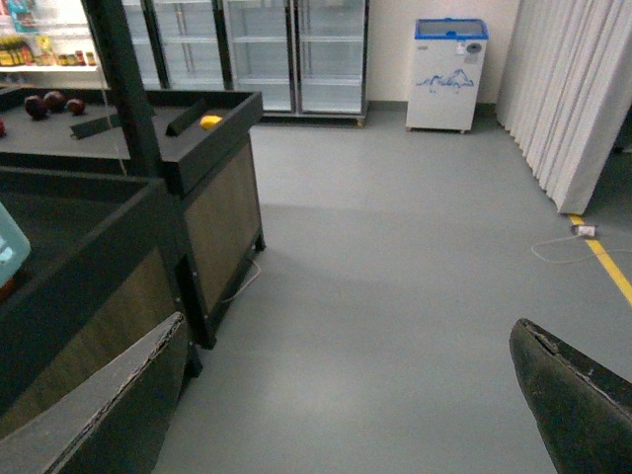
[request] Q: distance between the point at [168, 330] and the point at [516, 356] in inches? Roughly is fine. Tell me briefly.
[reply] Looks like 3 inches.
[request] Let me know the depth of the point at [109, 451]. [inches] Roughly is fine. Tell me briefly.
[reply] Maybe 3 inches.
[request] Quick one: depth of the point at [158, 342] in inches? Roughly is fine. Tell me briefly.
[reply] 3 inches.
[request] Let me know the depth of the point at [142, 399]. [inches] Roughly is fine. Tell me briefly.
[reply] Maybe 3 inches.
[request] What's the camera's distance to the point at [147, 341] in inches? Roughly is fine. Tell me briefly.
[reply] That's 3 inches.
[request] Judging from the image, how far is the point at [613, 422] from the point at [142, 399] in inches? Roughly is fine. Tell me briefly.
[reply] That's roughly 3 inches.
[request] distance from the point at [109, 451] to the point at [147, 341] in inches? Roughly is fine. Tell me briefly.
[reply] They're about 1 inch apart.
